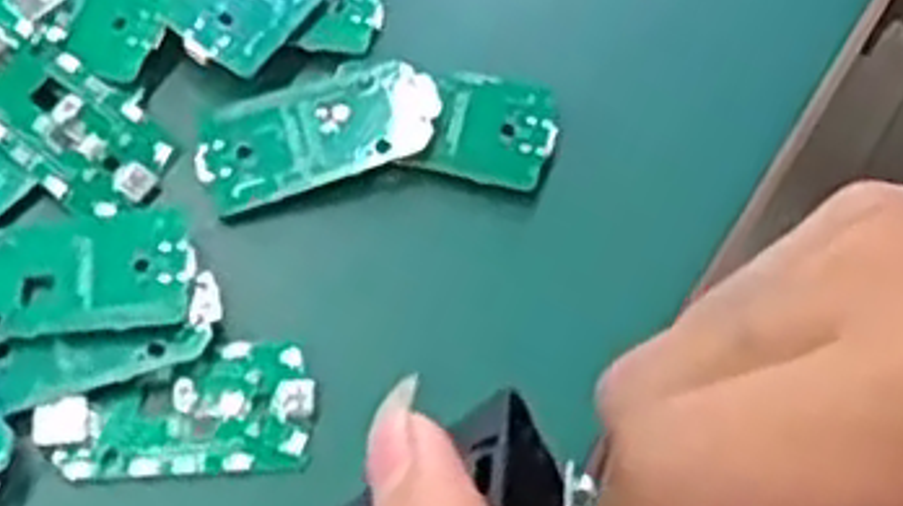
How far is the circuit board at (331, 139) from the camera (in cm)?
39.4
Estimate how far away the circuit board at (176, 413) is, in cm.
35.6
